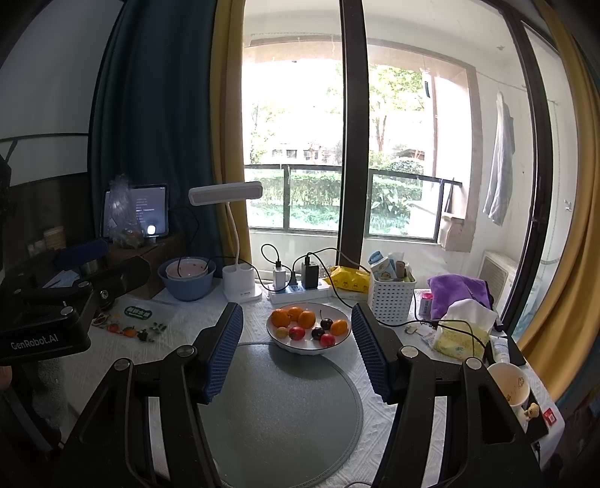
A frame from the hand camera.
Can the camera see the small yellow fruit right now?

yes

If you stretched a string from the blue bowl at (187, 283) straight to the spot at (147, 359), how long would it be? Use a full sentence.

The vector from the blue bowl at (187, 283) to the spot at (147, 359) has a length of 223 mm.

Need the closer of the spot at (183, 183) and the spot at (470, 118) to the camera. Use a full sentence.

Of the spot at (183, 183) and the spot at (470, 118), the one in front from the camera's view is the spot at (183, 183).

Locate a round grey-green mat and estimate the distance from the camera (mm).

(277, 410), 284 mm

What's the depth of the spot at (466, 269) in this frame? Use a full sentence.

Relative to the camera, the spot at (466, 269) sits at a depth of 1884 mm.

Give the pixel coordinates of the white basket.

(392, 299)

